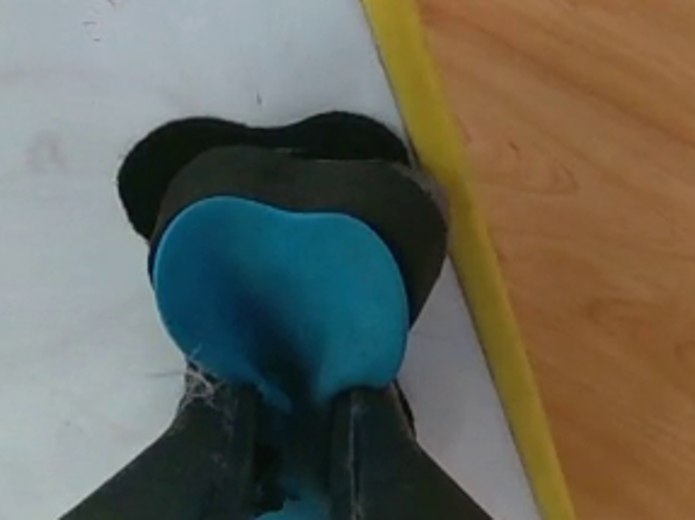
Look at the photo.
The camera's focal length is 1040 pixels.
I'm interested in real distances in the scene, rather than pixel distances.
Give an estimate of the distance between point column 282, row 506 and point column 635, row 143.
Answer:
18.9 cm
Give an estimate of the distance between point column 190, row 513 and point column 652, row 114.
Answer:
22.1 cm
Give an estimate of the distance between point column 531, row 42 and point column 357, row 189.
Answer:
18.0 cm
